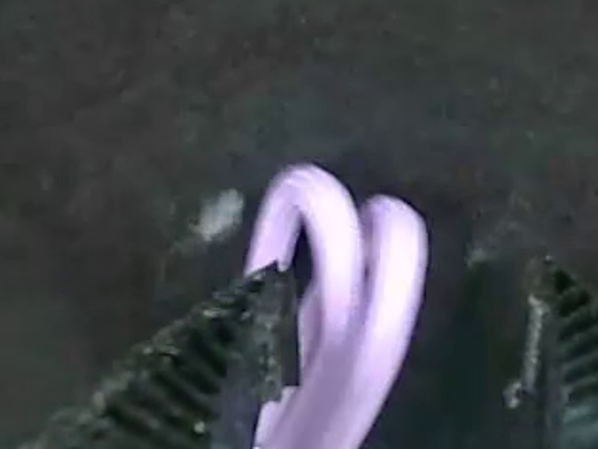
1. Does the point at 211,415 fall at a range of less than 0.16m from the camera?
yes
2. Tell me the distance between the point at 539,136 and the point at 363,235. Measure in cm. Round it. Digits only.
3
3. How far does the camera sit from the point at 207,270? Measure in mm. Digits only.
154
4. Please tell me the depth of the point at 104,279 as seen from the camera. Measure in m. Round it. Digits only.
0.16
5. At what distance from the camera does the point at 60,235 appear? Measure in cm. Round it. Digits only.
15
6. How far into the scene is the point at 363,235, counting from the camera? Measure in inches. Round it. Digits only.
6
